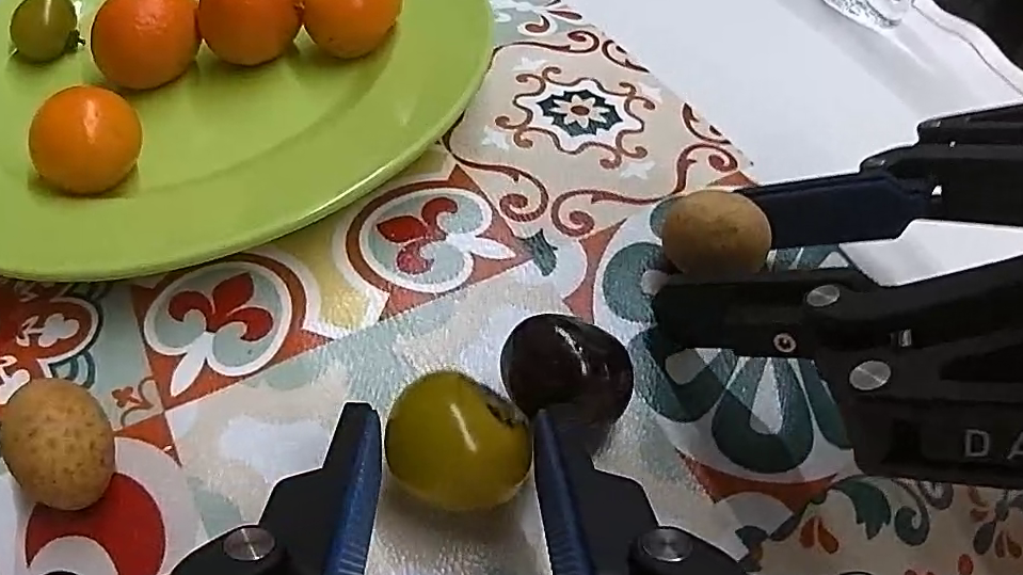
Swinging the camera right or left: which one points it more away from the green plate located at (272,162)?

Right.

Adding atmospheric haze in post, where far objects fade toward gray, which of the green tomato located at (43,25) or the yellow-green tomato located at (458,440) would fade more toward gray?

The green tomato.

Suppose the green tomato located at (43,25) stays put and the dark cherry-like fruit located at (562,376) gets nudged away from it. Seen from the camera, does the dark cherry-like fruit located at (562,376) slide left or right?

Right.

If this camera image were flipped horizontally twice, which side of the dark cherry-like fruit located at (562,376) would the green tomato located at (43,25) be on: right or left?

Left.

